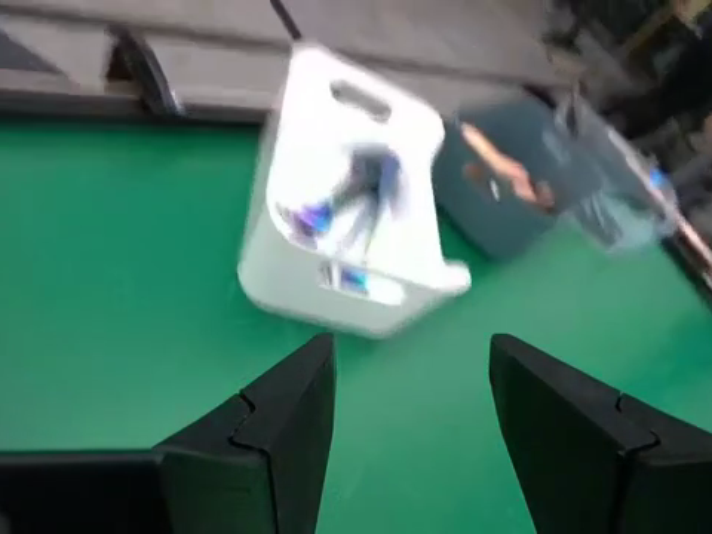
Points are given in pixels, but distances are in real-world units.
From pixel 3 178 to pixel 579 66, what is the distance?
4824mm

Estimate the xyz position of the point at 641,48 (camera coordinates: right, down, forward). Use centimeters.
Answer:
(250.9, -192.2, 413.1)

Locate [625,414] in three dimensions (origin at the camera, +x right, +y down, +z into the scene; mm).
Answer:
(38, 21, 66)

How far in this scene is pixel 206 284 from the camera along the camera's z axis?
0.311 meters

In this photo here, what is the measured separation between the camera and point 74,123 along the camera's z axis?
32.9 cm

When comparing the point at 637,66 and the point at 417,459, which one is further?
the point at 637,66

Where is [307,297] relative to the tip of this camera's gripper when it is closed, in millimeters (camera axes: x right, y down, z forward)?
(-43, -1, 193)

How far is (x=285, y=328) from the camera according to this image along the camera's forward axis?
1.055 ft

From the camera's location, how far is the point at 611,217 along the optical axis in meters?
0.618

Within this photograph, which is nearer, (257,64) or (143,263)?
(143,263)

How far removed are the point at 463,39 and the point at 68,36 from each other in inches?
97.49

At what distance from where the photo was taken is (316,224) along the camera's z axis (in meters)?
0.312

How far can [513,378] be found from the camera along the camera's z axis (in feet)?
0.298

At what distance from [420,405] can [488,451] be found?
0.205ft

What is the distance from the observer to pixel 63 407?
0.234m

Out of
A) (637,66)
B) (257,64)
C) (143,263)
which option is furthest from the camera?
(637,66)

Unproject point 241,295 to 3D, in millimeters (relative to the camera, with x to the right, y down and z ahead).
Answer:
(-76, 19, 319)

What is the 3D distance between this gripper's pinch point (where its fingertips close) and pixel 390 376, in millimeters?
239

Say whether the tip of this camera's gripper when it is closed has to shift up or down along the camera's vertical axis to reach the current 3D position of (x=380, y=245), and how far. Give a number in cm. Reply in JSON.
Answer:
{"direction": "up", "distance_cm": 3.8}

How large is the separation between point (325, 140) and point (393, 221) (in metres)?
0.087

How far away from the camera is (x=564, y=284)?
1.719 feet

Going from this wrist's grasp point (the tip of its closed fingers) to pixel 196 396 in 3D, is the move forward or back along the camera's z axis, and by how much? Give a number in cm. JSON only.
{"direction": "forward", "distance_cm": 15.9}

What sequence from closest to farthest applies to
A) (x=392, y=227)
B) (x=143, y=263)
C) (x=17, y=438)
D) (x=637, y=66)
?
(x=17, y=438) → (x=143, y=263) → (x=392, y=227) → (x=637, y=66)

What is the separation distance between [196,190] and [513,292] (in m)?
0.306

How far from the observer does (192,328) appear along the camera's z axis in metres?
0.290

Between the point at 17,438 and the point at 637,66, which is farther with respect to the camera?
the point at 637,66

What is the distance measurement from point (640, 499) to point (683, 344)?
0.649 metres
